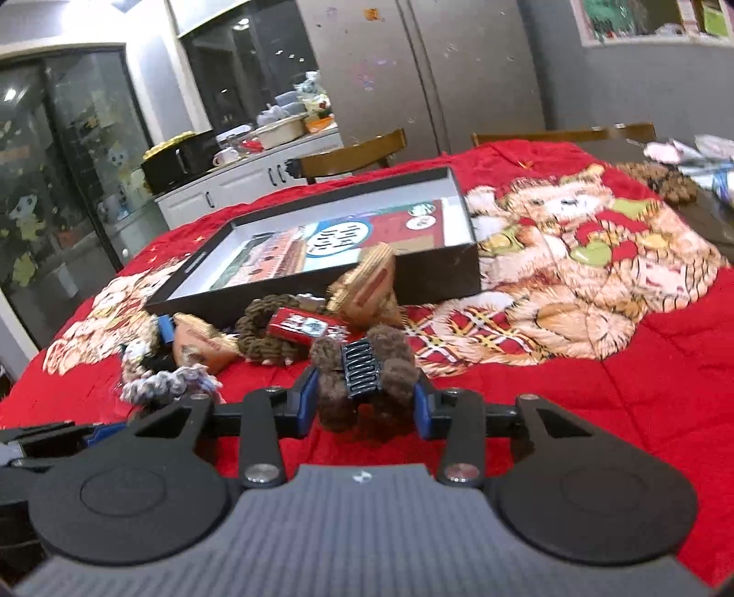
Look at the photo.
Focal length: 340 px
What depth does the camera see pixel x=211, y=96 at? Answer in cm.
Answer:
199.5 cm
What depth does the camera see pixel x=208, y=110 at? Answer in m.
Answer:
2.056 m
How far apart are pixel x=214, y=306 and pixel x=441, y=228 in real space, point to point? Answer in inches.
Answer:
8.7 in
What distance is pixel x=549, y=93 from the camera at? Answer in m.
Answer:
1.172 m
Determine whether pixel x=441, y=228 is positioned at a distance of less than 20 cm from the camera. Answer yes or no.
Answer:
No
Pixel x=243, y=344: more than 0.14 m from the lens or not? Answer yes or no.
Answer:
Yes
